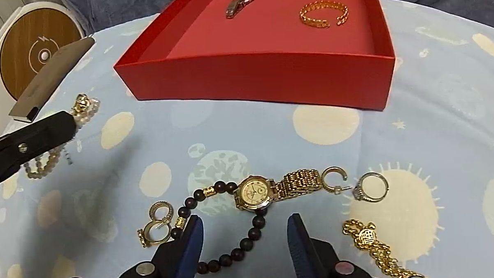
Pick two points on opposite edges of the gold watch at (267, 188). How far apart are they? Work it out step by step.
Physical size ≈ 5.5 cm
Edge pixels: (234, 199), (319, 172)
Size in pixels = √((319 − 234)² + (199 − 172)²) = 89 px
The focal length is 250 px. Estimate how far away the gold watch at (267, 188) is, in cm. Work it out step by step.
Distance = focal length × physical size / size in pixels = 250 × 5.5 / 89 = 15.4 cm
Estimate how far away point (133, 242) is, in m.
0.165
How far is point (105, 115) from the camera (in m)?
0.258
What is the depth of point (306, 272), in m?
0.083
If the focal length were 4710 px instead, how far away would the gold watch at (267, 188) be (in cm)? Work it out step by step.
Distance = focal length × physical size / size in pixels = 4710 × 5.5 / 89 = 291.1 cm
